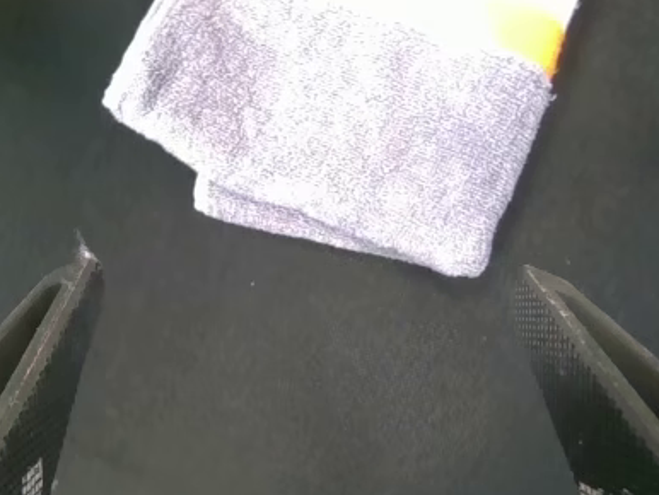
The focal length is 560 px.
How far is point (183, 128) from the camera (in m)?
0.229
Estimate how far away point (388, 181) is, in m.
0.227
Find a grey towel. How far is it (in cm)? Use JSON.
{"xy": [350, 127], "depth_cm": 22.9}
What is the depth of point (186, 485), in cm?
29.5
